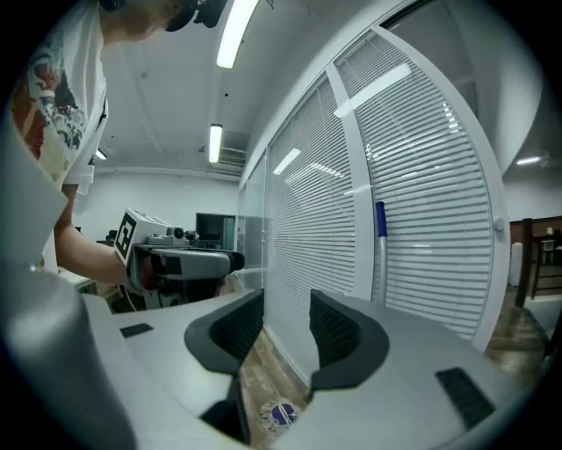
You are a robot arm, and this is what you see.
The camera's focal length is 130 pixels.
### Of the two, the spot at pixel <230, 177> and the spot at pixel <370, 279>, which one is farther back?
The spot at pixel <230, 177>

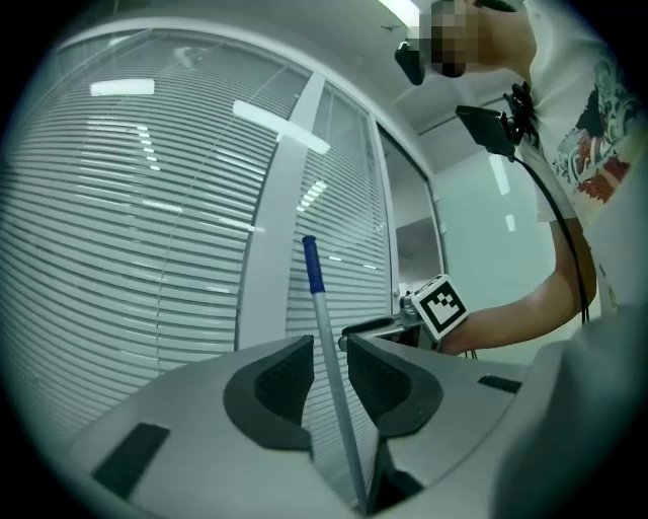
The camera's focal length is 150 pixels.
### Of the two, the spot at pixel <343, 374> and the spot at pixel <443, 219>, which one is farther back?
The spot at pixel <443, 219>

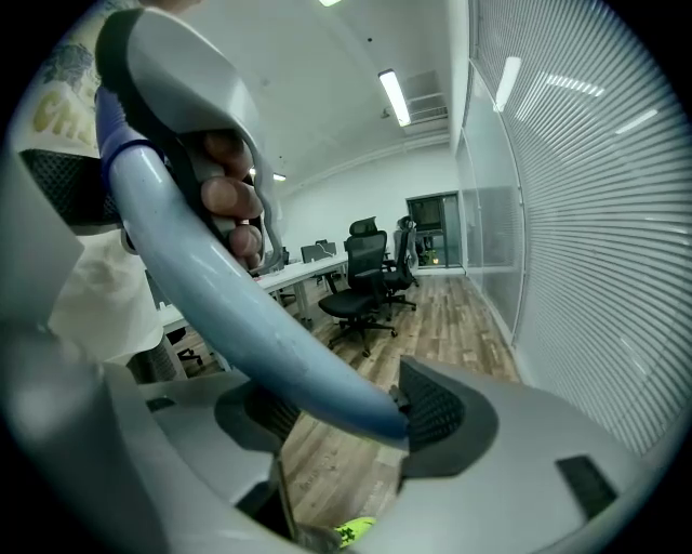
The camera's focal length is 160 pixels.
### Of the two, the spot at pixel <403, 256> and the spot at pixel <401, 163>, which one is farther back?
The spot at pixel <401, 163>

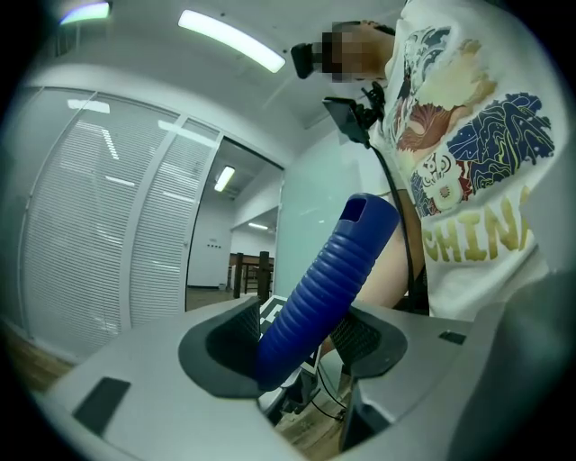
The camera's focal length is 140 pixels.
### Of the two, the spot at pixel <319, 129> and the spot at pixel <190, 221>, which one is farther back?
The spot at pixel <319, 129>

